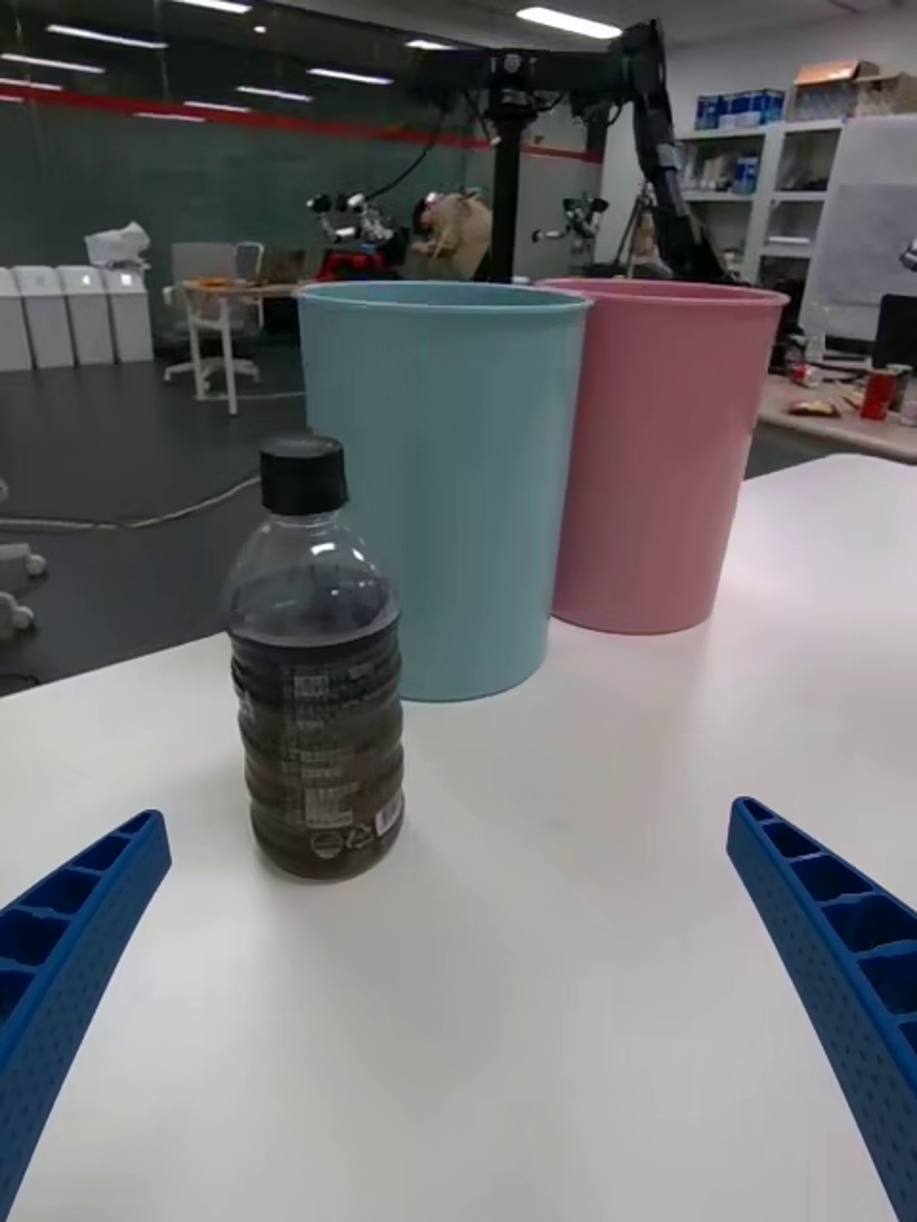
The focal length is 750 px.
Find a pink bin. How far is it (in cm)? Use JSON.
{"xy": [667, 409], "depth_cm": 45.2}
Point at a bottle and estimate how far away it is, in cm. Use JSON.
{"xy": [316, 663], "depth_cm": 27.1}
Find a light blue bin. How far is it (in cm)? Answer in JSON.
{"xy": [453, 434], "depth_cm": 36.9}
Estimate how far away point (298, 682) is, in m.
0.273
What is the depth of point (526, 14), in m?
6.260
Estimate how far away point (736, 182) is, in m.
6.630
